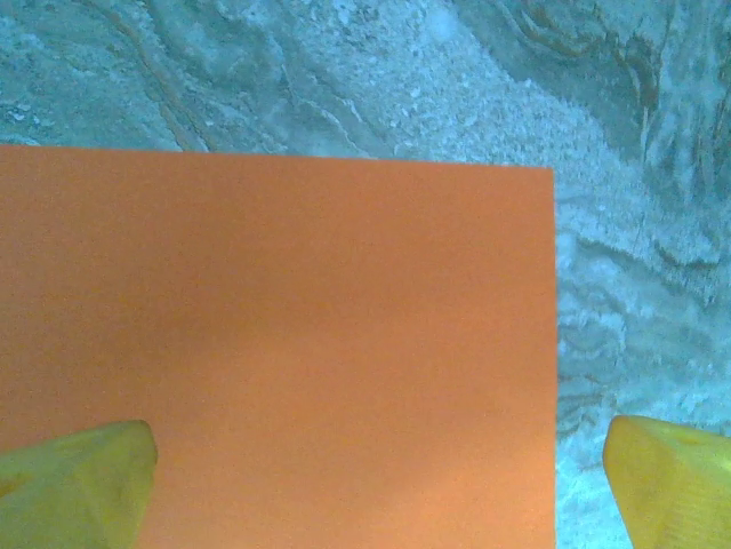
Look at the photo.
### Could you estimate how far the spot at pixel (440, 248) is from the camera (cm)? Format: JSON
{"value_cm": 16}

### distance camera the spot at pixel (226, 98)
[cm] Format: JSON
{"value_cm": 14}

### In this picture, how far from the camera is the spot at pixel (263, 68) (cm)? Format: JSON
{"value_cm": 14}

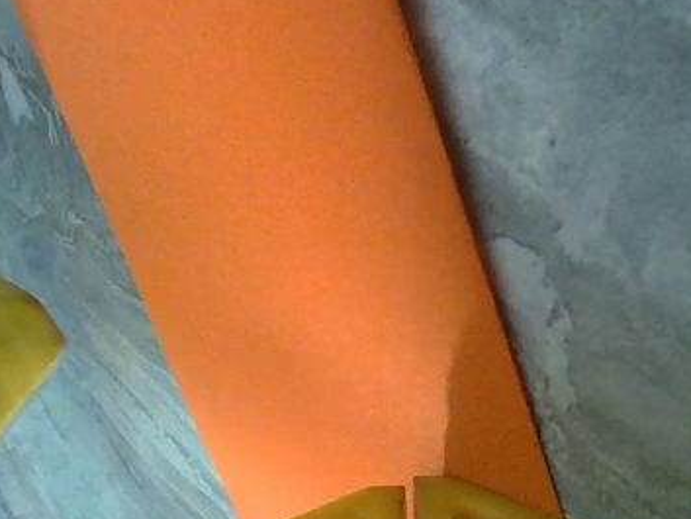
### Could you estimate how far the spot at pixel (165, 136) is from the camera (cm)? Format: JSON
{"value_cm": 12}

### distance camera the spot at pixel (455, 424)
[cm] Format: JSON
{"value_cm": 9}

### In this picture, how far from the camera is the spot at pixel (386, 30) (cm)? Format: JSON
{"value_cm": 7}

